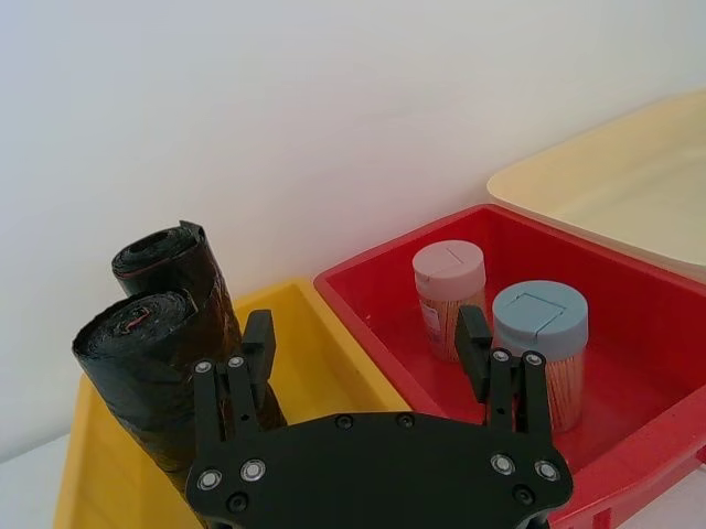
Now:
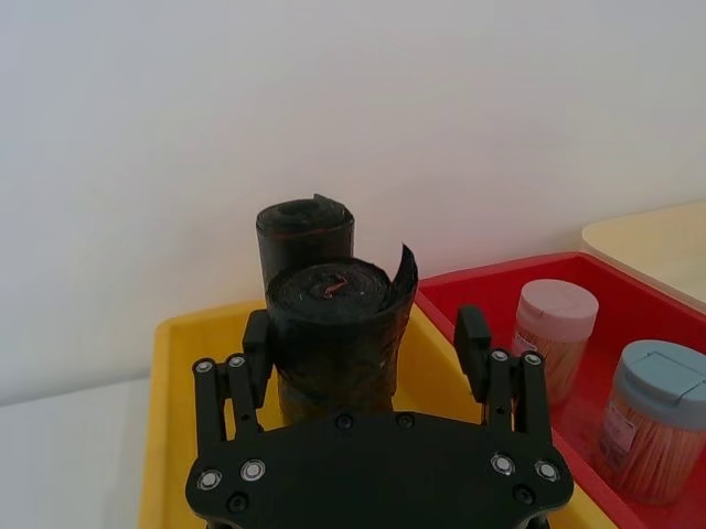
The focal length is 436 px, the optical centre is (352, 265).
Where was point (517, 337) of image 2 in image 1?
[420, 304]
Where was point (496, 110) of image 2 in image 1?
[358, 91]
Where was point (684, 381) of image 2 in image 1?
[543, 317]
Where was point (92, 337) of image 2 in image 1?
[33, 397]
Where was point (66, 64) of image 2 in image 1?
out of view
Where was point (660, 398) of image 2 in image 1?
[523, 338]
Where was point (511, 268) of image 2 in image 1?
[415, 237]
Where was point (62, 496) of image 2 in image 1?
out of view
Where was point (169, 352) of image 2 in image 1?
[93, 396]
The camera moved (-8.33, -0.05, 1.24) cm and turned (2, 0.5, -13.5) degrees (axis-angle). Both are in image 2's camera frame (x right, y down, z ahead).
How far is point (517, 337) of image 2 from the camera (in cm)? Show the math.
Same point in image 1: (420, 304)
Lens distortion: small
Without the rotation = (420, 304) rotated by (-2, -0.5, 13.5) degrees = (404, 334)
Parallax in x = 404 - 517 = -113 px
Pixels from centre = 404 - 352 = 52 px
Depth = (focal length × move right - pixels from centre × move ahead) / parallax = (436 × (-8.33) - 52 × 1.24) / (-113) = (-3631.88 - 64.48) / (-113) = -3696.36 / (-113) = 32.7 cm
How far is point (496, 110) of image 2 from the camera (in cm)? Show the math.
Same point in image 1: (358, 91)
Lens distortion: small
Without the rotation = (358, 91) rotated by (-2, -0.5, 13.5) degrees = (392, 114)
Parallax in x = 392 - 496 = -104 px
Pixels from centre = 392 - 352 = 40 px
Depth = (focal length × move right - pixels from centre × move ahead) / parallax = (436 × (-8.33) - 40 × 1.24) / (-104) = (-3631.88 - 49.6) / (-104) = -3681.48 / (-104) = 35.4 cm
